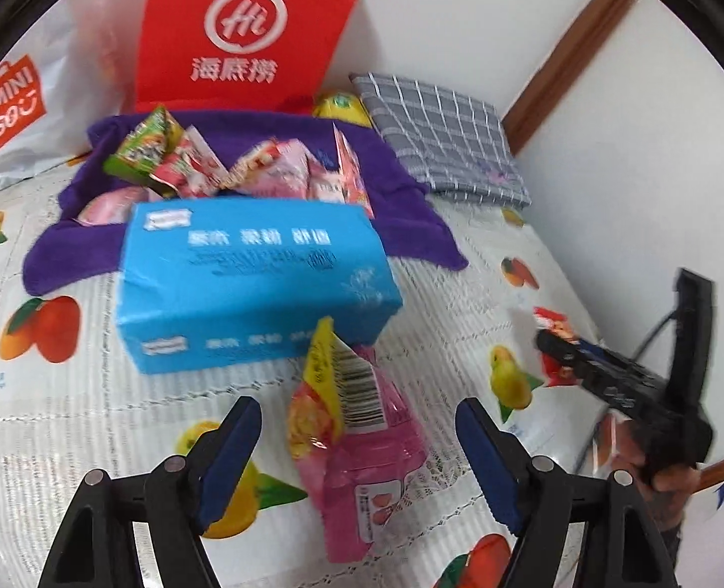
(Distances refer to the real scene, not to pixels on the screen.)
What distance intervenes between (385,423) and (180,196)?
0.20 metres

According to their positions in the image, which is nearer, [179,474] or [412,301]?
[179,474]

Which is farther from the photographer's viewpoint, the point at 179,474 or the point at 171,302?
the point at 171,302

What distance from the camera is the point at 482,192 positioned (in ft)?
1.35

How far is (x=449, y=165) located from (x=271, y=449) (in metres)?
0.41

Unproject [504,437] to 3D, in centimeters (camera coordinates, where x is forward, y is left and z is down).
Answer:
(7.8, -4.3, 4.2)

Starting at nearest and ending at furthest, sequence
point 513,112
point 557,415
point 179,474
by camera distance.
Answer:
point 179,474, point 557,415, point 513,112

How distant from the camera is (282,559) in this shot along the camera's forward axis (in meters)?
0.11

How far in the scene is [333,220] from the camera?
0.611 ft

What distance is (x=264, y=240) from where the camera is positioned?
156 mm

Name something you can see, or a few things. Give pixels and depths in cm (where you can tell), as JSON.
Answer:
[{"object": "desk", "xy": [88, 413]}, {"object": "folded grey checked cloth", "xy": [444, 138], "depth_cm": 43.8}, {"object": "purple towel", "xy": [404, 198], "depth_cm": 31.0}, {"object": "red packet", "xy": [560, 330], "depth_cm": 22.0}, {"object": "blue box", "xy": [254, 278], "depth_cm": 14.1}, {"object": "pink snack pack", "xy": [359, 454], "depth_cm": 10.8}]

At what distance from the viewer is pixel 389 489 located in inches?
4.13

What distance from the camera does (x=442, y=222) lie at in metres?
0.28

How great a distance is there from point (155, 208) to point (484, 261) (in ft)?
1.07

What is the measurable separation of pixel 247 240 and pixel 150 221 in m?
0.06

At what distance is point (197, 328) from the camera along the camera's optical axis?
0.13 meters

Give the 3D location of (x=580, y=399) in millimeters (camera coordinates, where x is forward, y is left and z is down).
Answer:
(267, -247, 112)

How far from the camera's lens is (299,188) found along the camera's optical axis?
0.754 ft
